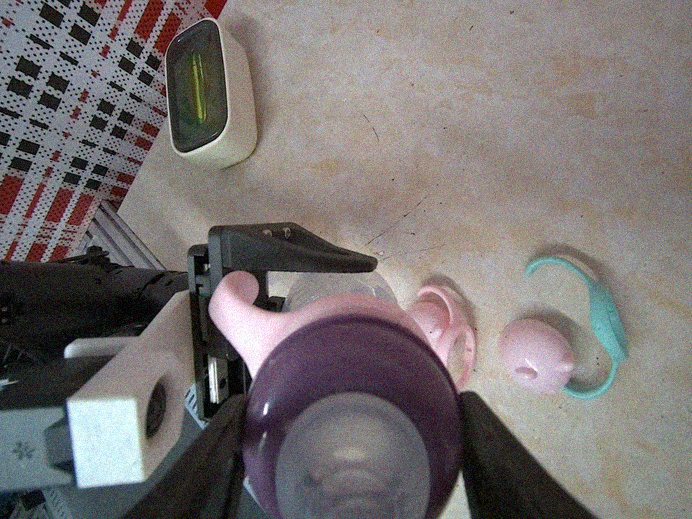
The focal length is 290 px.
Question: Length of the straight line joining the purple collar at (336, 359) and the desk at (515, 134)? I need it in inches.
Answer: 14.7 inches.

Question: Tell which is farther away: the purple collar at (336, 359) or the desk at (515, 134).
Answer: The desk.

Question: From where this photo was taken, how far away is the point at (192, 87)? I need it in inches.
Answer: 17.4 inches.

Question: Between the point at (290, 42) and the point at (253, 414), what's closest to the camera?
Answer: The point at (253, 414).

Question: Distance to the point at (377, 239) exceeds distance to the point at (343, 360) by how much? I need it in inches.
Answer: 12.2 inches.

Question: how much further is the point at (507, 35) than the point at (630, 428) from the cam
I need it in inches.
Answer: 2.6 inches.

